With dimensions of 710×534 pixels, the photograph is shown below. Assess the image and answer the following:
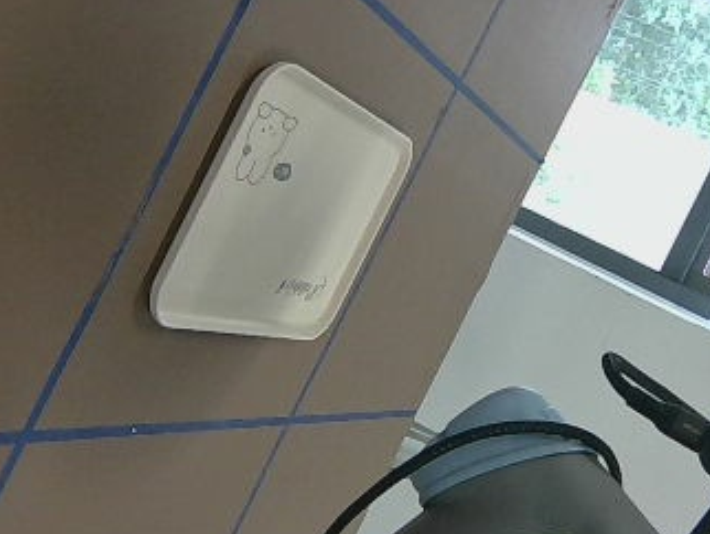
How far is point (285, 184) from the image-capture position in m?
0.856

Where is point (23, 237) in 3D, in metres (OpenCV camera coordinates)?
(-0.198, -0.018, 0.637)

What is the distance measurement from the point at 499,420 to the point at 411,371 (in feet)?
2.867

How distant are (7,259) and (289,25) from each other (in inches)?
10.52

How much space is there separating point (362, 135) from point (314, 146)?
75 millimetres

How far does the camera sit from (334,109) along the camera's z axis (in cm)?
86.5

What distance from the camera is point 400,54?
923 millimetres

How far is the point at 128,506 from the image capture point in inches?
35.18

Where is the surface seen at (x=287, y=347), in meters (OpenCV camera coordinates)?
(-0.064, 0.078, 1.008)

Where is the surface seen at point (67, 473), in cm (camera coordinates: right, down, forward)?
(-21.2, 15.3, 79.2)

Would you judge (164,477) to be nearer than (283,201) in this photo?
No

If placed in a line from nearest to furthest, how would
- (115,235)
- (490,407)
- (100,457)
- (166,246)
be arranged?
(490,407)
(115,235)
(166,246)
(100,457)

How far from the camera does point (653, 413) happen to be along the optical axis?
37.3cm

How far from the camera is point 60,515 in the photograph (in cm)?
81.4

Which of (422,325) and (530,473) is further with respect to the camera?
(422,325)

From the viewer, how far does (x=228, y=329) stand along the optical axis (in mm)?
874

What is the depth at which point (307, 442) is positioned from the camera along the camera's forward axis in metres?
1.152

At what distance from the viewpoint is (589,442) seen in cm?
46.5

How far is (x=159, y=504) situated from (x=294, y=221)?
0.279m

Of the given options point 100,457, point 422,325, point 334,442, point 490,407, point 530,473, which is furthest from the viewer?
point 422,325

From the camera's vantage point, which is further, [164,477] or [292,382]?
[292,382]

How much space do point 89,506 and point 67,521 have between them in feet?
0.074

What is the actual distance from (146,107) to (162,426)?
0.314 m
